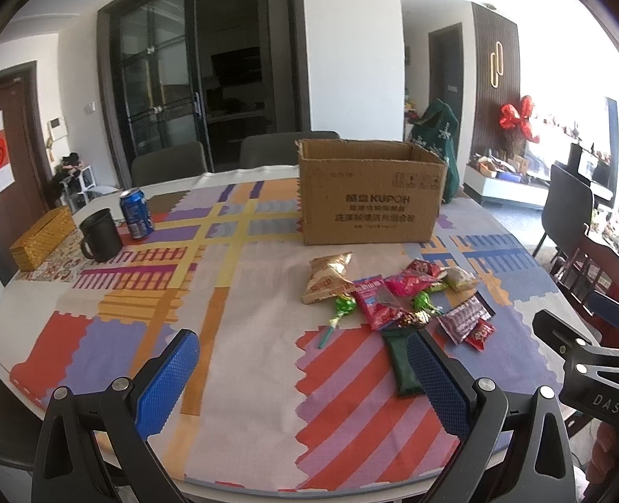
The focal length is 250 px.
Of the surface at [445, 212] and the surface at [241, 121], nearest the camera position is the surface at [445, 212].
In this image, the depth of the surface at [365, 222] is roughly 391 millimetres.
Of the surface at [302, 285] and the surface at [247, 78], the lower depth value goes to the surface at [302, 285].
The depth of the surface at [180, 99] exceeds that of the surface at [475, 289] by 1032 millimetres.
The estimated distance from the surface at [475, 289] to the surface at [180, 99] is 1898 millimetres.
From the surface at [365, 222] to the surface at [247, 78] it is 3576 millimetres.
